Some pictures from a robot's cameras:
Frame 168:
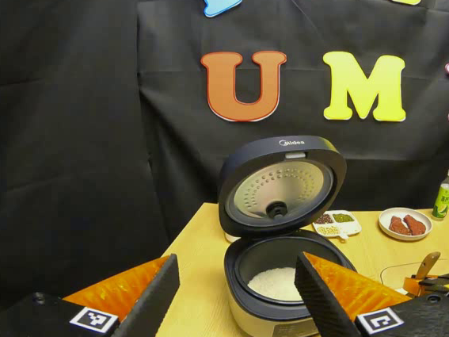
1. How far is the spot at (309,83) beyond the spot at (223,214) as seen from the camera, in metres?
0.439 meters
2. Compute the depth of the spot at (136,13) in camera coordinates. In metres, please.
0.833 meters
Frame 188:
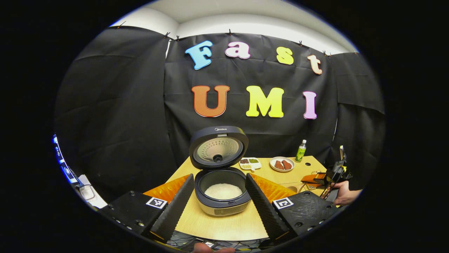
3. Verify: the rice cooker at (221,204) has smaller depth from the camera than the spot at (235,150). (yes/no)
yes
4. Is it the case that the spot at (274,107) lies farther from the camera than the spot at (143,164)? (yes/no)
yes
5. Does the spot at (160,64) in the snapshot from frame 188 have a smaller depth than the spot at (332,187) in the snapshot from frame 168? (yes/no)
no
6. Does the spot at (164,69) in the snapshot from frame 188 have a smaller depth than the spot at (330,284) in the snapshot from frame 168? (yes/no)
no
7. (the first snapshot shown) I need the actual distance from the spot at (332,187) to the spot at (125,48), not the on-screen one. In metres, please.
0.923 meters
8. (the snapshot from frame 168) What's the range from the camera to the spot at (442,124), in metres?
0.760 meters
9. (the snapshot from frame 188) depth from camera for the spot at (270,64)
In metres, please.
0.829 meters
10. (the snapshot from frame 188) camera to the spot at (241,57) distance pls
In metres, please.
0.827 meters
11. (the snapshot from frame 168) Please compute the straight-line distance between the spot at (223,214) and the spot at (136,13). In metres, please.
0.993 meters
